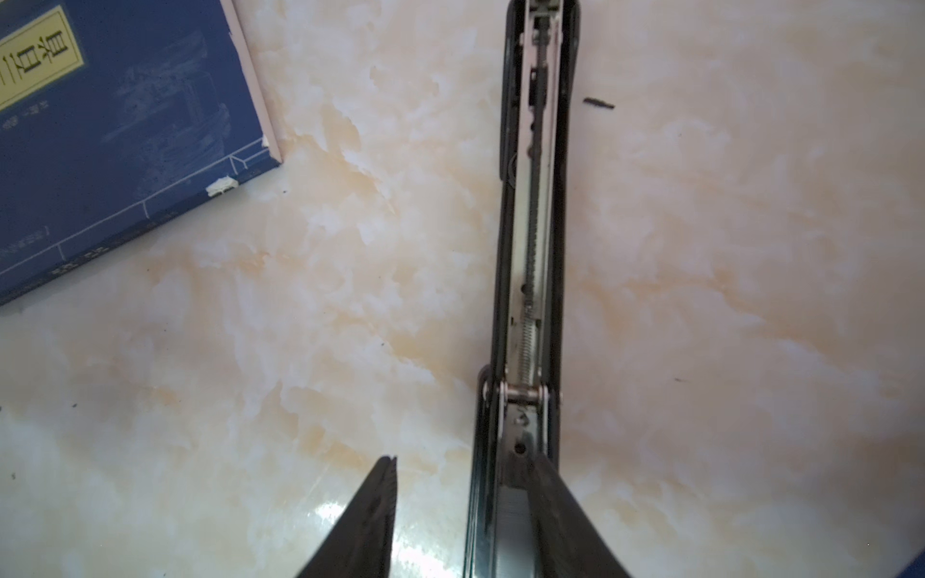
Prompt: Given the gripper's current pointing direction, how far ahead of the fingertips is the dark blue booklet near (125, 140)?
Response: 11.3 cm

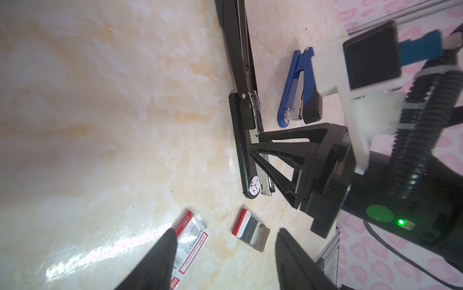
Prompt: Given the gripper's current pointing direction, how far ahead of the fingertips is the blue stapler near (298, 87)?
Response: 26.9 cm

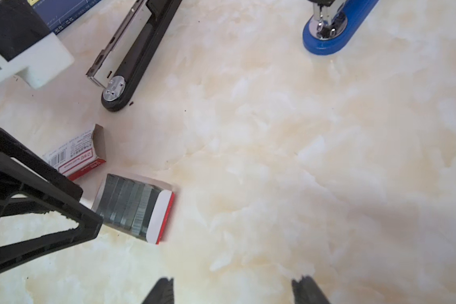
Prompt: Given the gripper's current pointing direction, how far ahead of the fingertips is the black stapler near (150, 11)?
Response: 25.3 cm

